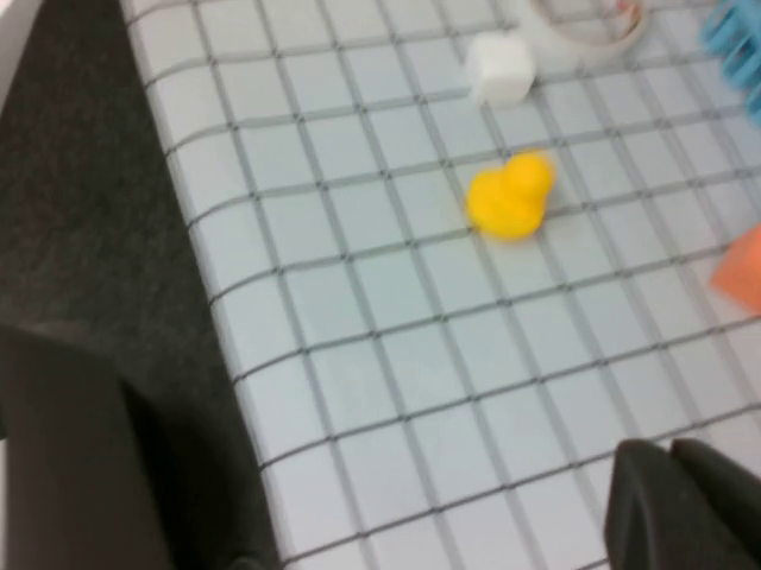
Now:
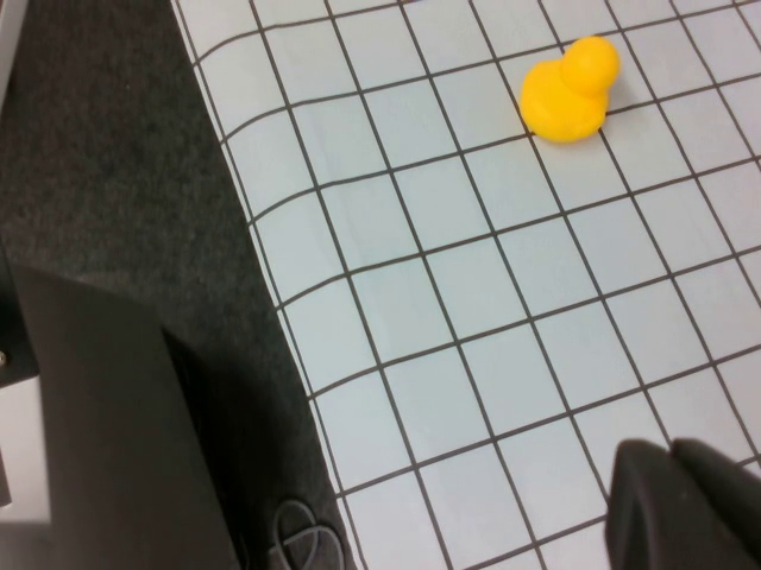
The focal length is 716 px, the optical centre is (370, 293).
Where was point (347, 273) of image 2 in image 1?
[303, 351]
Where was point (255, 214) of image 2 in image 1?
[222, 294]
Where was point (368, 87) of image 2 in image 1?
[328, 179]
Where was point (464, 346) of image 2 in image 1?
[411, 421]
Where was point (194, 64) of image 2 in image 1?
[173, 154]
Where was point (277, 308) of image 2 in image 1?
[238, 382]
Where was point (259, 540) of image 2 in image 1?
out of view
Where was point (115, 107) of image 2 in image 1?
[86, 160]
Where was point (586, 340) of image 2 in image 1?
[520, 420]
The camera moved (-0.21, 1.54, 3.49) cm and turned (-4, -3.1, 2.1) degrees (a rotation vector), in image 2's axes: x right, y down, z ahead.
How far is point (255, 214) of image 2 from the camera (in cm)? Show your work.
Match in image 1: (222, 294)
Lens distortion: small
Without the rotation = (222, 294) rotated by (4, 3.1, -2.1) degrees = (261, 249)
Parallax in y = 249 - 214 = 35 px
Pixels from centre = 249 - 293 = -44 px
Depth = (focal length · move down - pixels from centre · move ahead) / parallax = (716 · 1.54 - (-44) · 3.49) / 35 = (1102.64 - (-153.56)) / 35 = 1256.2 / 35 = 35.9 cm
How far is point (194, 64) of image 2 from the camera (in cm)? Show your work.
Match in image 1: (173, 154)
Lens distortion: small
Without the rotation = (173, 154) rotated by (4, 3.1, -2.1) degrees = (206, 110)
Parallax in y = 110 - 64 = 46 px
Pixels from centre = 110 - 293 = -183 px
Depth = (focal length · move down - pixels from centre · move ahead) / parallax = (716 · 1.54 - (-183) · 3.49) / 46 = (1102.64 - (-638.67)) / 46 = 1741.31 / 46 = 37.9 cm
